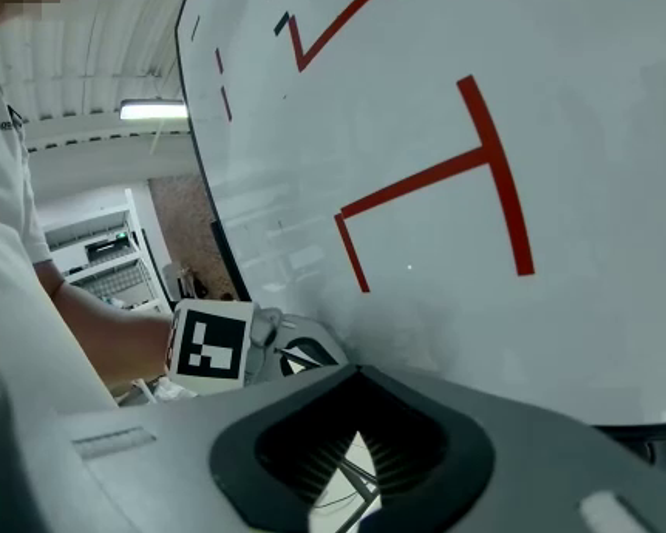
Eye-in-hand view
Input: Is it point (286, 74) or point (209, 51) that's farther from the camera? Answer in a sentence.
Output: Between point (209, 51) and point (286, 74), the one that lies farther from the camera is point (209, 51).
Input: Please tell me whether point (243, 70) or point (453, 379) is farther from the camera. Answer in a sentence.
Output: For point (243, 70) versus point (453, 379), the deeper object is point (243, 70).
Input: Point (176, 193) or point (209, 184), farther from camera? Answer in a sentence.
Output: As for point (176, 193) and point (209, 184), the farther away is point (176, 193).
